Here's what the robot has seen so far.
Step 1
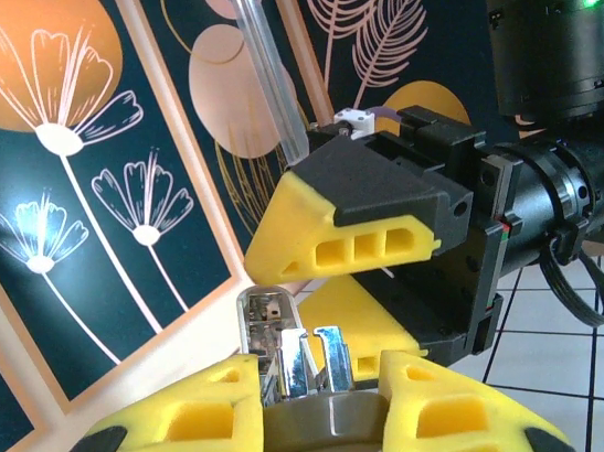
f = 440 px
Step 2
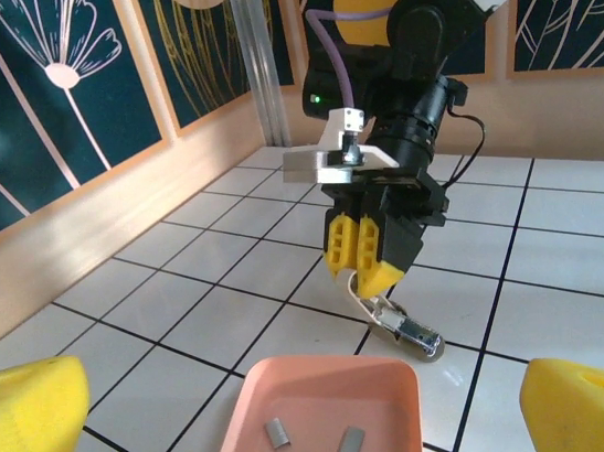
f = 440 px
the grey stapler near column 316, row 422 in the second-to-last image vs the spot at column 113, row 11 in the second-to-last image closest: The grey stapler near column 316, row 422 in the second-to-last image
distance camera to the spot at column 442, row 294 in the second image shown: 440 mm
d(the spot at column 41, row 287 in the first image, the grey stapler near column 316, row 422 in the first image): 550 mm
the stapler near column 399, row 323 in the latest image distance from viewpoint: 386 mm
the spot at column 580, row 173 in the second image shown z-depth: 587 mm
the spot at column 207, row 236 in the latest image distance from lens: 626 mm
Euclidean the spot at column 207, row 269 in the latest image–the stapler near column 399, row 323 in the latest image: 267 mm
